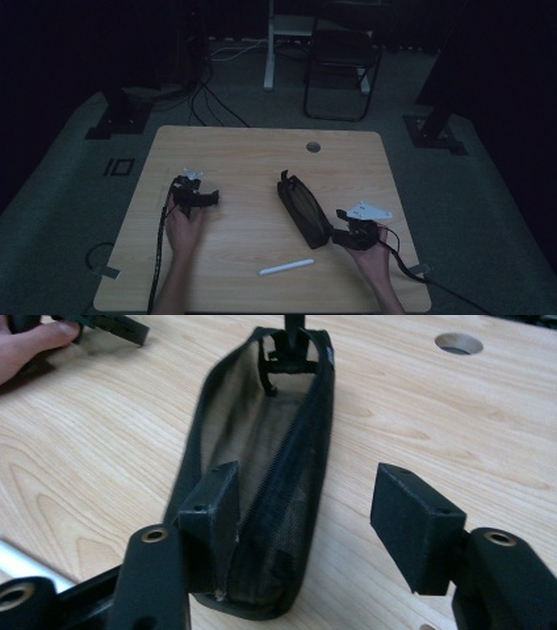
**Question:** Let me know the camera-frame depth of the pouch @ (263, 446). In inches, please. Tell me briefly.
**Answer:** Roughly 9.0 inches.

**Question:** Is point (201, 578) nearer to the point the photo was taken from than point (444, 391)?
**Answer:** yes

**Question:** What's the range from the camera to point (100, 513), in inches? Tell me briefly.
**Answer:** That's 7.9 inches.

